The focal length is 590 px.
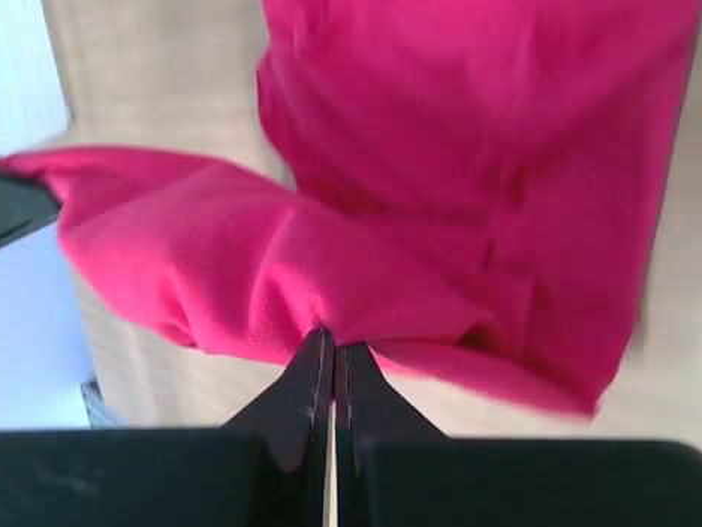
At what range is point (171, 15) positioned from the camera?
42.0cm

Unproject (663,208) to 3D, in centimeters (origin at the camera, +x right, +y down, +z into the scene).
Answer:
(11.7, -2.0, 21.8)

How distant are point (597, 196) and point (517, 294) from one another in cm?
5.4

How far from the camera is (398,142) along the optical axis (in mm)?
292

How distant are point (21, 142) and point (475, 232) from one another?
0.510m

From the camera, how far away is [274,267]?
0.526ft

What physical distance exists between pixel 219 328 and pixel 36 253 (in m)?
0.770

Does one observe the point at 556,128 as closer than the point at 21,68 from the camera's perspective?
Yes

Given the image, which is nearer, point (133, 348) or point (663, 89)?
point (663, 89)

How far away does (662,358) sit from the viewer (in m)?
0.235

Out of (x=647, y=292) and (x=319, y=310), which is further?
(x=647, y=292)

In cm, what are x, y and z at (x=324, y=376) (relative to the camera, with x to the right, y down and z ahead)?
(-0.5, 2.1, 10.8)

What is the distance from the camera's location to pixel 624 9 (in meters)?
0.204

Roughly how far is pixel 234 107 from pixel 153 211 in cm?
21.2

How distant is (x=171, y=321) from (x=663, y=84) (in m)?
0.186

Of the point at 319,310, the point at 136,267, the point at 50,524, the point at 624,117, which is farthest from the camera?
the point at 624,117

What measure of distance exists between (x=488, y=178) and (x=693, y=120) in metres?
0.085

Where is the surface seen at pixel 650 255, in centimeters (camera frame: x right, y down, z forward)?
(11.6, -0.3, 22.7)

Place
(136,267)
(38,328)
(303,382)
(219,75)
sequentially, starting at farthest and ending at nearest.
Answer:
(38,328) → (219,75) → (136,267) → (303,382)

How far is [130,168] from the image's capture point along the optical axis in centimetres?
23.0

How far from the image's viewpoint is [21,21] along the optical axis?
1.839 ft

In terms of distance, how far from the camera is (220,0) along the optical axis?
1.224 ft

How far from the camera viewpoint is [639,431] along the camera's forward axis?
25.1cm
